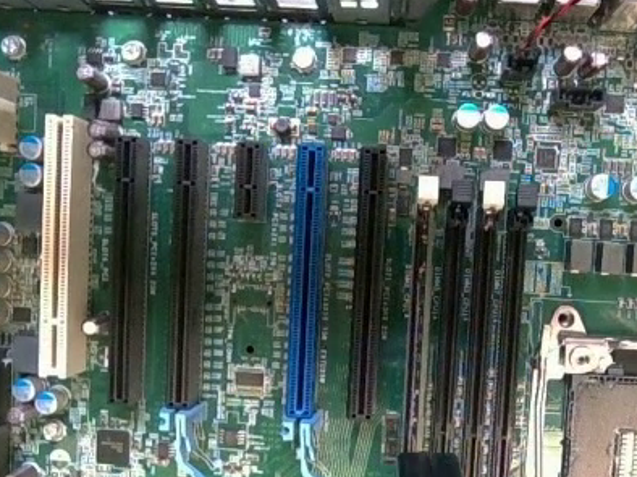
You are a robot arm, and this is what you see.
1. What's the z-distance of the point at column 450, row 65 from the camera? Use m.
0.216
2. What's the z-distance of the point at column 527, row 264 from the camera? Use m.
0.211
3. What's the z-distance of the point at column 20, row 374 from the camera? Use m.
0.230
4. What's the z-distance of the point at column 88, row 159 from the camera? Use m.
0.224
5. What's the z-distance of the point at column 568, row 411 from the camera? Use m.
0.205
6. What's the z-distance of the point at column 217, row 375 from the camera? Use m.
0.223
7. I'd like the distance from the camera to the point at column 631, row 222. Use m.
0.206
